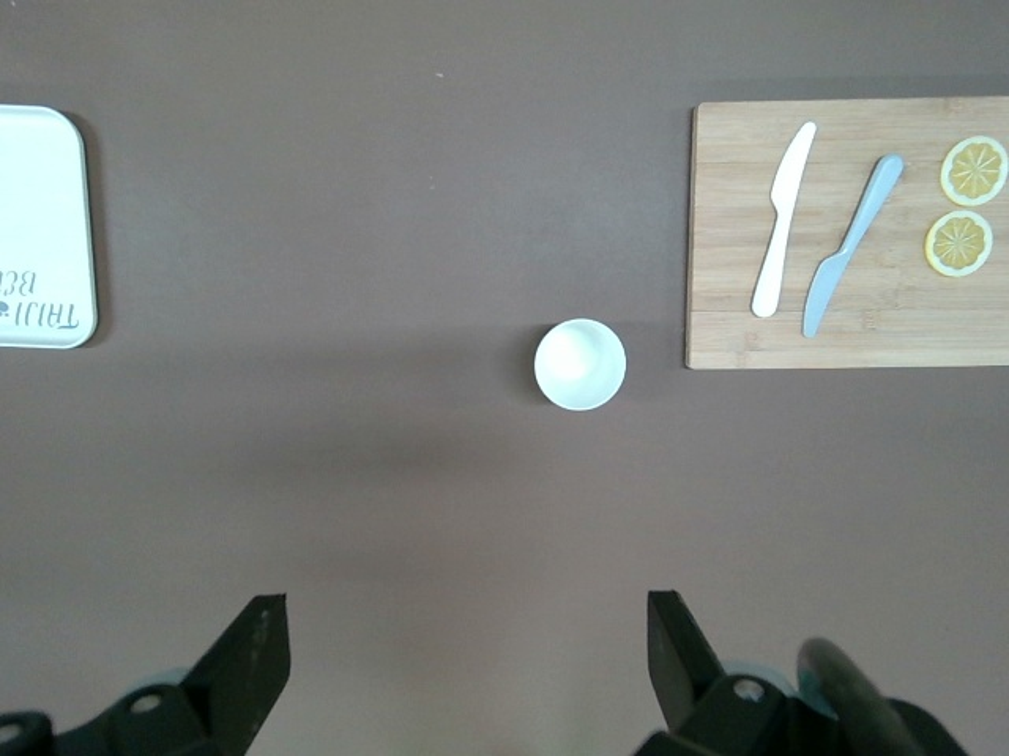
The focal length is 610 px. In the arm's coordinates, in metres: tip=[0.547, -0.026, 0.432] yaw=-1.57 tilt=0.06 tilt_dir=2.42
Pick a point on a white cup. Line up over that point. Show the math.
White cup: pixel (579, 366)
Where the gripper would land: (510, 370)
Gap right in the picture ≈ 0.065 m
Gap up in the picture ≈ 0.007 m
Picture right, in the arm's axes = (cos(yaw), sin(yaw)) = (cos(-1.57), sin(-1.57)) = (0.001, -1.000)
Picture up, in the arm's axes = (-sin(yaw), cos(yaw)) = (1.000, 0.001)
Move = gap right × picture right + gap up × picture up = 0.065 × (0.001, -1.000) + 0.007 × (1.000, 0.001) = (0.007, -0.065) m
Goal = tip + move = (0.547, -0.026) + (0.007, -0.065) = (0.554, -0.091) m
Length of the move = √(0.007² + (-0.065)²) = 0.065 m
Lined up already (within 0.02 m)? 0.065 ≥ 0.02, so no
